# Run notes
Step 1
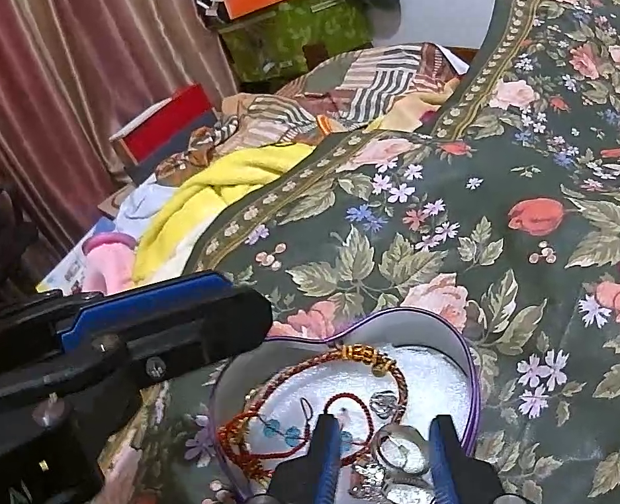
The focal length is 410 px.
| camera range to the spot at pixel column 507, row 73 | 0.40 meters |
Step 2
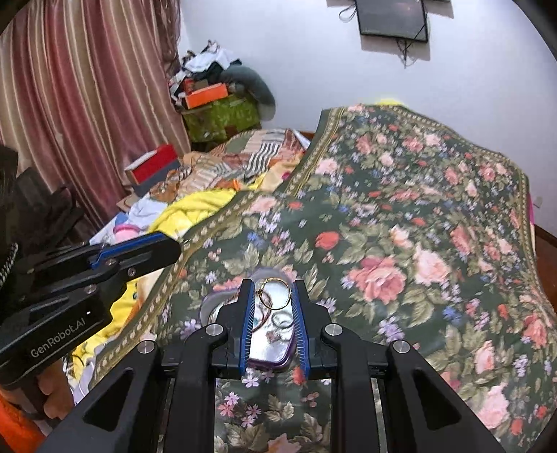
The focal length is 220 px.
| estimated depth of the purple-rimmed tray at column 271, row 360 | 0.16 meters |
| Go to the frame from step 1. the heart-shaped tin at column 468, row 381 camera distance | 0.12 meters |
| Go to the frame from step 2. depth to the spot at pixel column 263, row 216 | 0.31 meters |
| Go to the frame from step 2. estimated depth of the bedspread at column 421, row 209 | 0.31 meters |
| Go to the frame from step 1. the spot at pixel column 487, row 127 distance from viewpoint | 0.38 meters |
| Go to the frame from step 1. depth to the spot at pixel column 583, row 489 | 0.10 meters |
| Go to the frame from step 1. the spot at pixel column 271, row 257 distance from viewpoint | 0.23 meters |
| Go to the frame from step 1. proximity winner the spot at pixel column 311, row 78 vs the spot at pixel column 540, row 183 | the spot at pixel column 540, row 183 |
